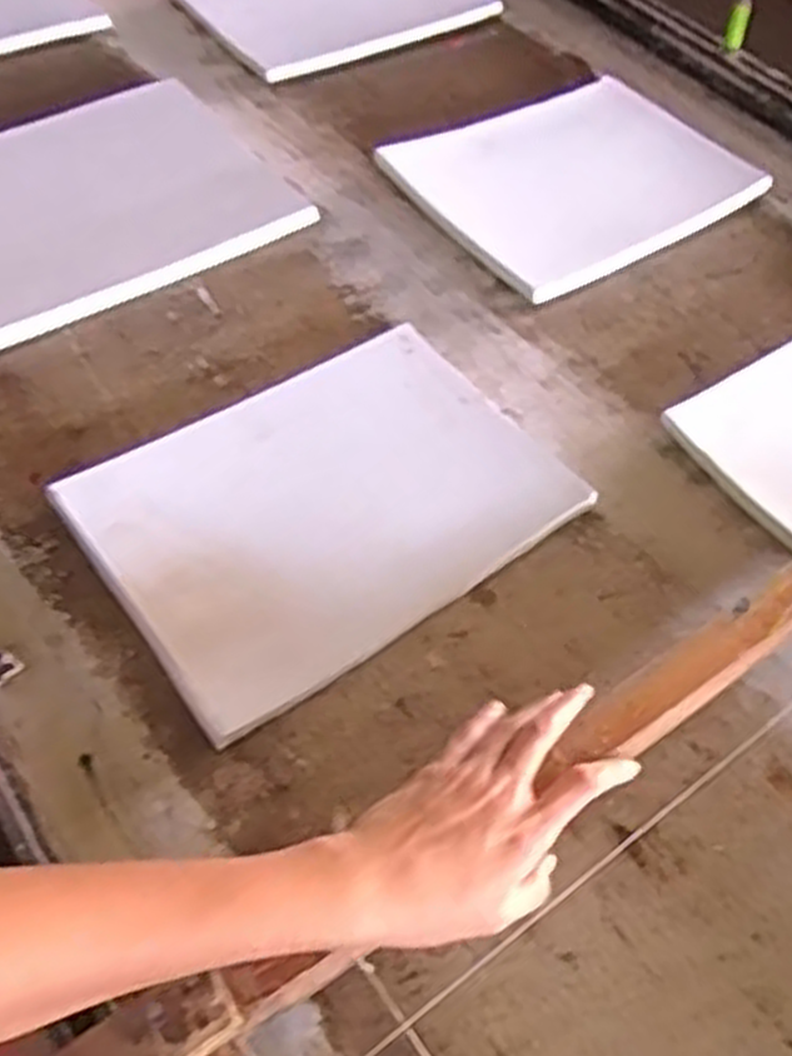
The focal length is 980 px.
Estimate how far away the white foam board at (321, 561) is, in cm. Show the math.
Edges: (132, 623), (478, 390)
Actual size ≈ 26.0 cm
Apparent size = √((478 - 132)² + (623 - 390)²) = 417 px
Depth = focal length × actual size / apparent size = 980 × 26.0 / 417 = 61.1 cm
